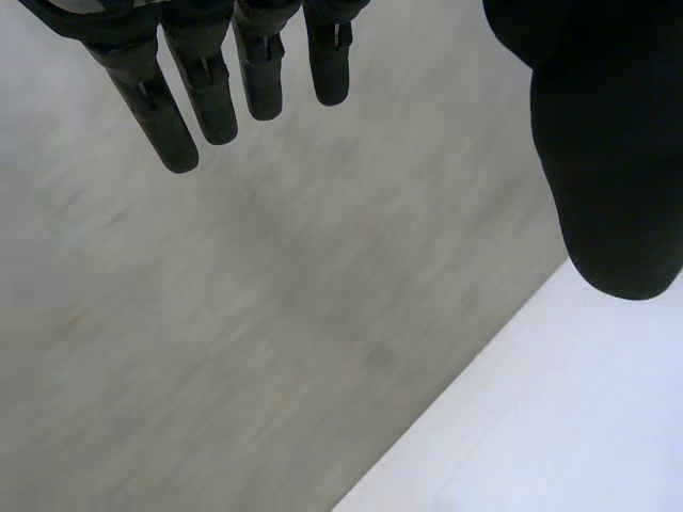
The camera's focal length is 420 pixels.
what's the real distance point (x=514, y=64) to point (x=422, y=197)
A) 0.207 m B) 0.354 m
B
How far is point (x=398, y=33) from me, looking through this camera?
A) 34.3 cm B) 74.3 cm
B
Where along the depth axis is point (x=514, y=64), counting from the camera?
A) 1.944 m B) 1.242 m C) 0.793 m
C
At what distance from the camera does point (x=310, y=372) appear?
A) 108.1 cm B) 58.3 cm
B
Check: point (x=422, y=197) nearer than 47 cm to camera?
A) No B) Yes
A
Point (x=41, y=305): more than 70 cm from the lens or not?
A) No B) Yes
A
